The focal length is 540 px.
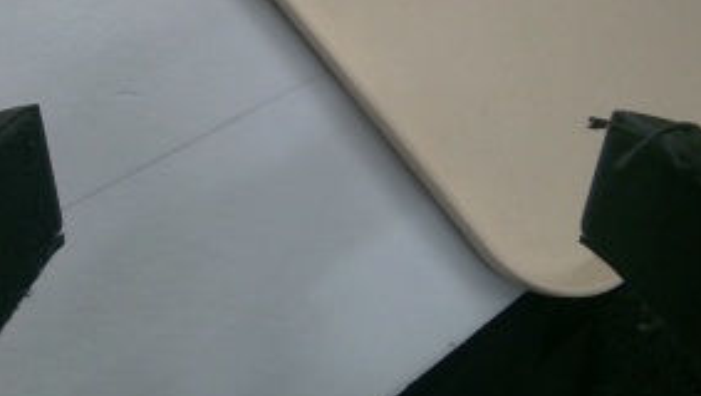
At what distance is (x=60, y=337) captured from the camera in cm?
15.0

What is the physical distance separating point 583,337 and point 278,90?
0.137 metres

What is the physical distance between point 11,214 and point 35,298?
9.8 centimetres

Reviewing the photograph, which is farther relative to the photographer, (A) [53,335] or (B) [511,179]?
(B) [511,179]

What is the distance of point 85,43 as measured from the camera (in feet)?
0.611

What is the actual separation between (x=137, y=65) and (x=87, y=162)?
4.2cm

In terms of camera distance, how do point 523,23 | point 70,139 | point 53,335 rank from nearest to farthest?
point 53,335 < point 70,139 < point 523,23

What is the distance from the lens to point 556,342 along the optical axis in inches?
7.55

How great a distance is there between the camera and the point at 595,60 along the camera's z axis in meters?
0.238

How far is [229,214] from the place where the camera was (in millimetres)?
178

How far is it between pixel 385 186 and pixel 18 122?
13.8 centimetres

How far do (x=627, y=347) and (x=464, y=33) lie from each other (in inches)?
5.18

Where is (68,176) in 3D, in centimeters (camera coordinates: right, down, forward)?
(-9.3, -0.7, 16.7)

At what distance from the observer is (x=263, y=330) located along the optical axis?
167 millimetres

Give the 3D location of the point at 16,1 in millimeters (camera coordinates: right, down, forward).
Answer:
(-126, -74, 185)

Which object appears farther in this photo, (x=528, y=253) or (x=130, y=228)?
(x=528, y=253)

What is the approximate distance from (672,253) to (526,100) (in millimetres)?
157

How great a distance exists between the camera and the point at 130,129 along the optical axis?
179 millimetres

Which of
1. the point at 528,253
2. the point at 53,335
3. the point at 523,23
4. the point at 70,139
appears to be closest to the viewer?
the point at 53,335

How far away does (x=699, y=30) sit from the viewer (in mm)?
260

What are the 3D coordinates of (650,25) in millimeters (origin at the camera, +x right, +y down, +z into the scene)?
(133, -77, 254)

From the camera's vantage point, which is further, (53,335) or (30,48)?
(30,48)

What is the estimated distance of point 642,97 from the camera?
0.237 meters
